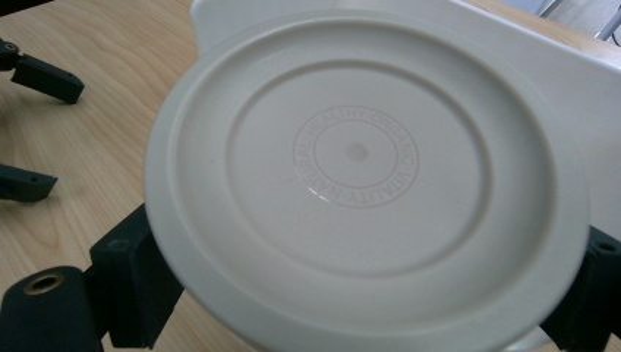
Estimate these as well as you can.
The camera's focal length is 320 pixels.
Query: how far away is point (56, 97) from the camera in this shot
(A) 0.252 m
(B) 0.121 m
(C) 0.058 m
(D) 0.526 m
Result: (A)
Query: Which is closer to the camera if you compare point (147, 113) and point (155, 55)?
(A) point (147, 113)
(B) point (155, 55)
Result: (A)
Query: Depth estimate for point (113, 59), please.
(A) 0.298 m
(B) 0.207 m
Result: (A)
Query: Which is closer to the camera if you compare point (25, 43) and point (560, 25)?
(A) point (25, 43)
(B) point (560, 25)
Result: (A)
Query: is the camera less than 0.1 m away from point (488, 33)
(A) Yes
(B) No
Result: (B)
